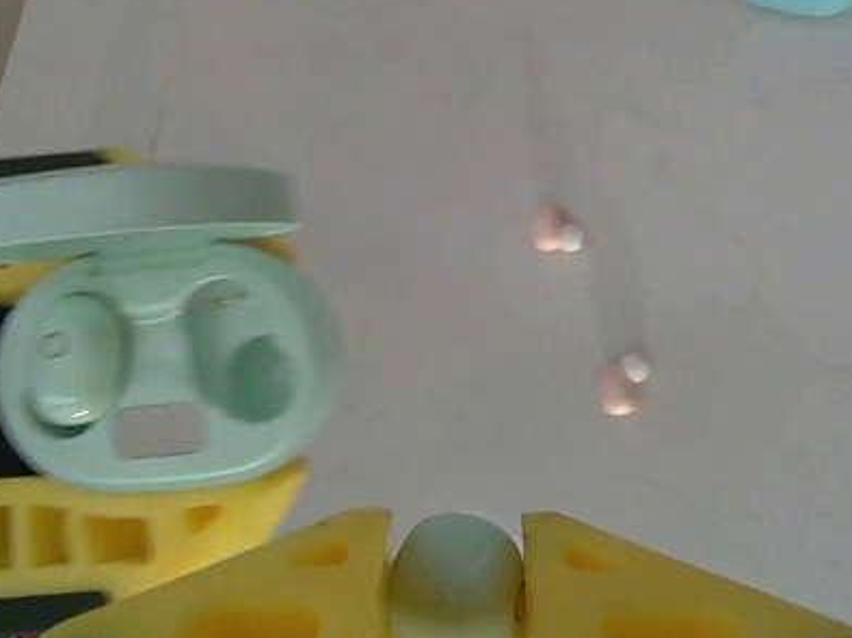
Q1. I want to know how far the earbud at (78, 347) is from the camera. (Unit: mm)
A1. Roughly 138 millimetres.

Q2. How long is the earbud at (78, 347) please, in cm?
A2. Roughly 2.2 centimetres.

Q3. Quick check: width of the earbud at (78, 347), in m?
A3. Roughly 0.016 metres.

